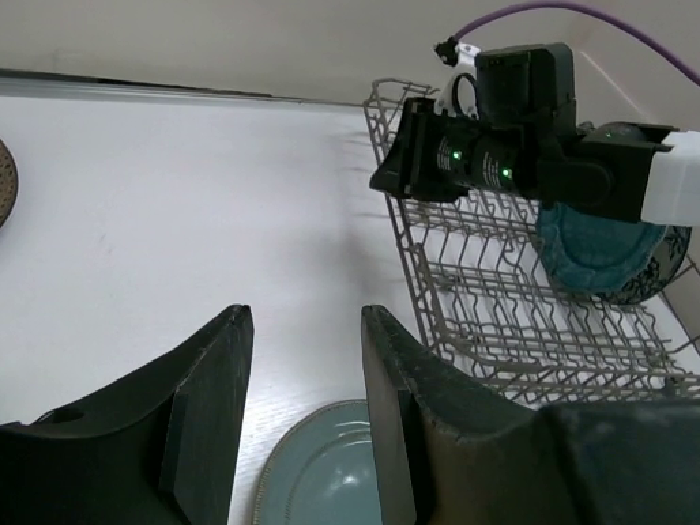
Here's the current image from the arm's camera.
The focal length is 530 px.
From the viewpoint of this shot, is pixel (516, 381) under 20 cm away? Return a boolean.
False
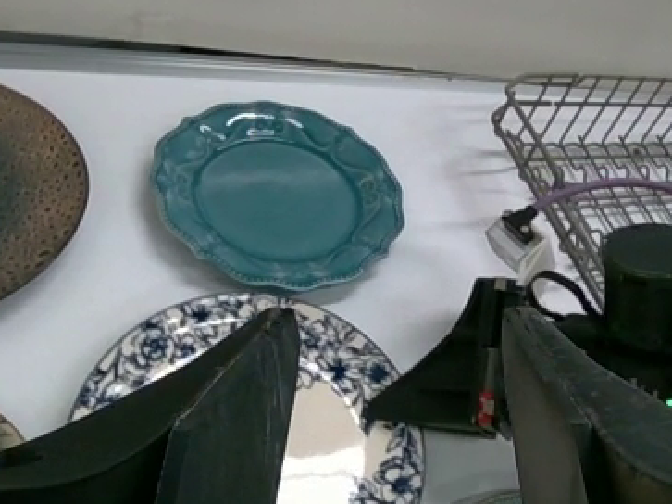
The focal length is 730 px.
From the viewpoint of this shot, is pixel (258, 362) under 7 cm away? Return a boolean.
False
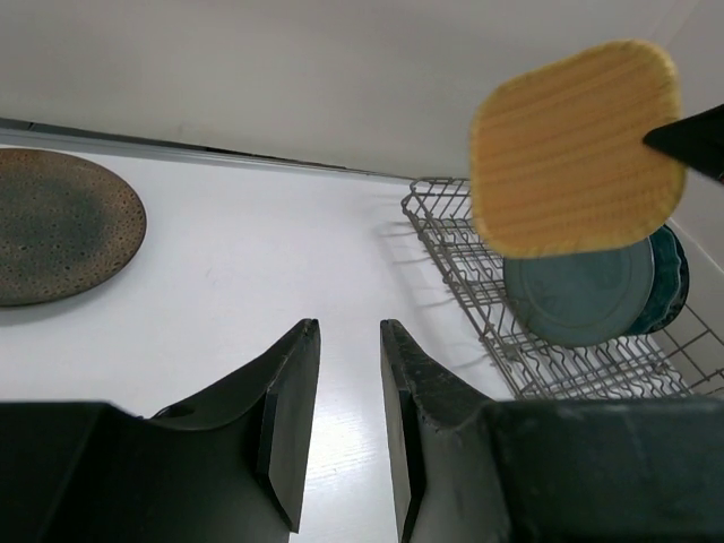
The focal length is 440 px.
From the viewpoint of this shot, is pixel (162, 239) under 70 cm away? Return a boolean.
True
